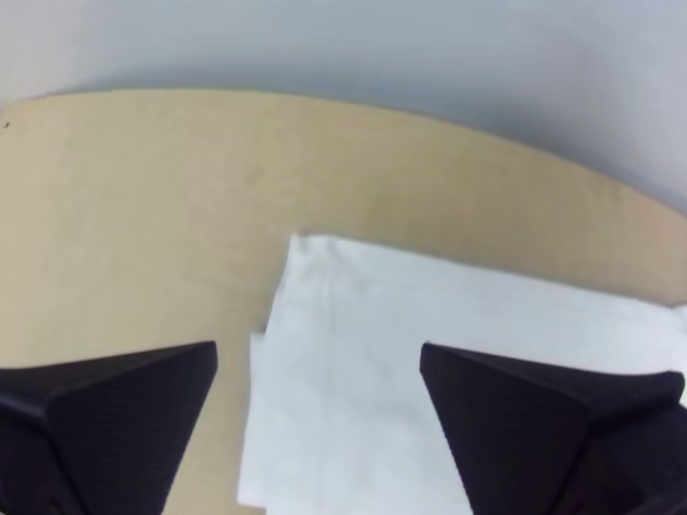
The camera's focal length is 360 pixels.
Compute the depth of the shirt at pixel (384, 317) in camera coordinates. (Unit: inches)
It's 8.1 in away.
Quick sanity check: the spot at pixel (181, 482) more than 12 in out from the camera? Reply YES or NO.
NO
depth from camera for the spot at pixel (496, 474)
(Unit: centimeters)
I'd say 6.3 cm.
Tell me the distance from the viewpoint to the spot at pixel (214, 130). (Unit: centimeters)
It's roughly 22.5 cm from the lens.
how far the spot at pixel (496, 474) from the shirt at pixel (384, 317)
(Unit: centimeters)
Roughly 14.4 cm in a straight line.
